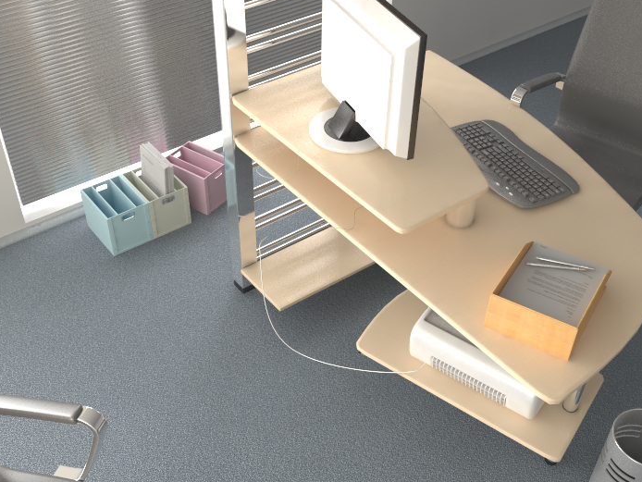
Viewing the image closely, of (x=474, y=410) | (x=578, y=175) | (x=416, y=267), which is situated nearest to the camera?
(x=416, y=267)

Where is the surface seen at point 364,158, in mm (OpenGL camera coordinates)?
(125, 239, -2399)

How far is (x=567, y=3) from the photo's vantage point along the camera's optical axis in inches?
199

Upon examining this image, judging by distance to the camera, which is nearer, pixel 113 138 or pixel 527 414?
pixel 527 414

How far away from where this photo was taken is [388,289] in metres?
3.27

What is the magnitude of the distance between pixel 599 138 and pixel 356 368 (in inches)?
51.4

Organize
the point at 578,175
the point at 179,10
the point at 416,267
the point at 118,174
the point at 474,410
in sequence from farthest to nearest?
the point at 118,174 → the point at 179,10 → the point at 578,175 → the point at 474,410 → the point at 416,267

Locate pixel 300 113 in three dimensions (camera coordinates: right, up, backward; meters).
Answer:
(-0.07, 0.40, -2.58)

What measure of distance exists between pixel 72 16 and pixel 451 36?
2164mm

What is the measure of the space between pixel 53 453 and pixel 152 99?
1.63 meters

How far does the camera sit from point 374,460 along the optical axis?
2652mm

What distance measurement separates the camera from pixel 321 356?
299cm

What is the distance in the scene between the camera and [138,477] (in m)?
2.59

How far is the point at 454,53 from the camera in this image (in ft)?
15.2

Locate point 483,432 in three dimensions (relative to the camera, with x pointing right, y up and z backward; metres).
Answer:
(0.55, -0.65, -2.74)

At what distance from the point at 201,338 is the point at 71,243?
2.63 feet

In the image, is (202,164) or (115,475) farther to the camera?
(202,164)

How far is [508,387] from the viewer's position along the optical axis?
2.39 meters

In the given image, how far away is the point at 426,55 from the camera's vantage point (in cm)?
321

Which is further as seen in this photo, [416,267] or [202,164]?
[202,164]

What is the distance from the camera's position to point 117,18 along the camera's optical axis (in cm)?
331

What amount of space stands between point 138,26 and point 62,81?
38 centimetres

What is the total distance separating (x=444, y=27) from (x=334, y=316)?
2042mm
